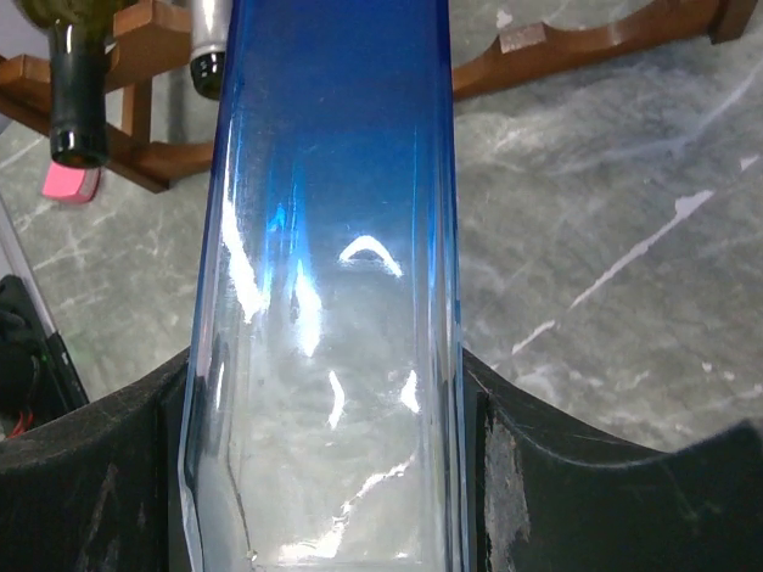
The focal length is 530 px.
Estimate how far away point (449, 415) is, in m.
0.110
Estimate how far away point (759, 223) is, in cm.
28.4
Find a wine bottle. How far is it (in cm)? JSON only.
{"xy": [77, 143], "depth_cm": 28.3}
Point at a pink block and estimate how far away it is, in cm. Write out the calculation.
Position in the image: (69, 185)
Opposite edges: (46, 181), (96, 188)
Apparent size = √((96 - 46)² + (188 - 181)²) = 50 px
Physical size ≈ 4.7 cm
Distance from the camera = focal length · physical size / apparent size = 530 · 4.7 / 50 = 49.8 cm
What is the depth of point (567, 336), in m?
0.308
